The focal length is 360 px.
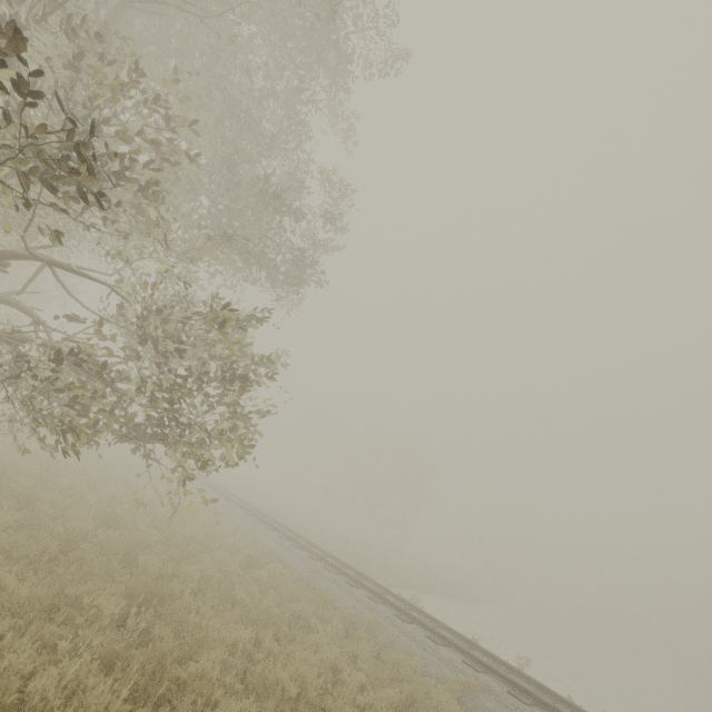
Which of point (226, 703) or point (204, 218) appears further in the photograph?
point (204, 218)

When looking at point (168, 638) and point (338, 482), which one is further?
point (338, 482)

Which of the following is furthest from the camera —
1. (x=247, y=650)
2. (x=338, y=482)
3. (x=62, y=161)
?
(x=338, y=482)

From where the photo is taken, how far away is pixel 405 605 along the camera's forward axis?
13.1 meters

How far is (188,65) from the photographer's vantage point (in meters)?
9.95

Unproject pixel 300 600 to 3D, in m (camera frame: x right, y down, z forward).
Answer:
(-1.51, 6.70, 9.77)

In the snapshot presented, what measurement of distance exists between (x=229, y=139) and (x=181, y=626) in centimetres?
1156

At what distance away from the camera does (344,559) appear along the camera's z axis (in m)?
18.8

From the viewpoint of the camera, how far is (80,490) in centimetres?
1097

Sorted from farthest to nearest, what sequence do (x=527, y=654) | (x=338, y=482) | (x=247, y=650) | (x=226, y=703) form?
(x=338, y=482)
(x=527, y=654)
(x=247, y=650)
(x=226, y=703)

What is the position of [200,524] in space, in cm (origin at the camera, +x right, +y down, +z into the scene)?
(-601, 652, 1378)

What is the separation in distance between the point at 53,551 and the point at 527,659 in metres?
14.1

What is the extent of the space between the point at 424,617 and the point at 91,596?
1106 centimetres

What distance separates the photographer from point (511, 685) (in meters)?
8.95

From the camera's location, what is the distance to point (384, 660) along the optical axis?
27.7 ft

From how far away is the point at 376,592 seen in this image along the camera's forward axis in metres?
12.5

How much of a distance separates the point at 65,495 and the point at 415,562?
114 ft

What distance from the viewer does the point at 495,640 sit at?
2017 cm

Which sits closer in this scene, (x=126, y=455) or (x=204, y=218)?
(x=204, y=218)
